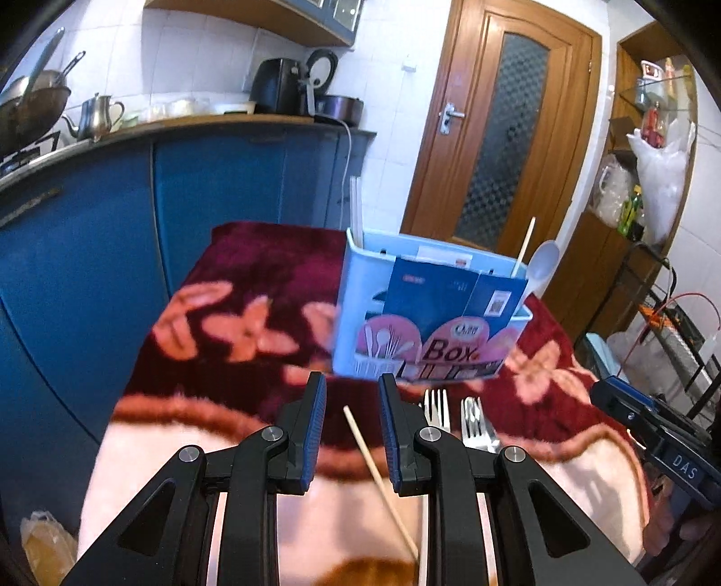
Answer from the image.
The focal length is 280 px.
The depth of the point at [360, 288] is 7.9 in.
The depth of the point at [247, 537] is 1.6 in.
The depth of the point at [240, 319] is 10.9 in.
